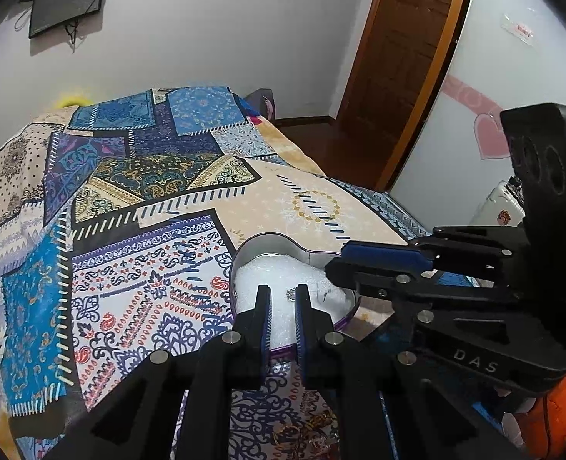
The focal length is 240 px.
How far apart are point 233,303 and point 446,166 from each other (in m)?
1.15

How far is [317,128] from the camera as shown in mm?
1985

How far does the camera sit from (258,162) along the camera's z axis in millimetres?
332

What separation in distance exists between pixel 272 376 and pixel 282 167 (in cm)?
27.9

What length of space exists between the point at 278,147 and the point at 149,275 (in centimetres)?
46.7

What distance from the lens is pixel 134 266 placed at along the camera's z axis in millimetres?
187

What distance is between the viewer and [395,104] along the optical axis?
1.45 m

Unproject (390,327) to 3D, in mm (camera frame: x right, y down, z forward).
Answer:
(87, 79, 166)

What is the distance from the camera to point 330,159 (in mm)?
1660

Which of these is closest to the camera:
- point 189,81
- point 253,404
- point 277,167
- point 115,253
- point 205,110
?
point 253,404

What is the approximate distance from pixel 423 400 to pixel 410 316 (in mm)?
39

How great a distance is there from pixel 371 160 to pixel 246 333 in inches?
76.20

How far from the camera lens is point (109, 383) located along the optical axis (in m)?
0.11

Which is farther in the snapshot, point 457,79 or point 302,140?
point 302,140

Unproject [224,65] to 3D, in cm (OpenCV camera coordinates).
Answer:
(-35.6, -99.9, 115.0)

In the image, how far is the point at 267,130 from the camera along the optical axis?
0.60 m

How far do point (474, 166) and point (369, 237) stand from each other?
3.206 feet

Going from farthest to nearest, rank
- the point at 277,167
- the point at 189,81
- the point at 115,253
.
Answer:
the point at 189,81 → the point at 277,167 → the point at 115,253

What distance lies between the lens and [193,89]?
579 mm

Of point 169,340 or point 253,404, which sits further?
point 169,340

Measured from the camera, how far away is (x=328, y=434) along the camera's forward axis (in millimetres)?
113

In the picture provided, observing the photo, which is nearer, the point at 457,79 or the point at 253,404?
the point at 253,404

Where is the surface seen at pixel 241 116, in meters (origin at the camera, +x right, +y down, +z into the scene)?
(-0.116, -0.315, 0.597)
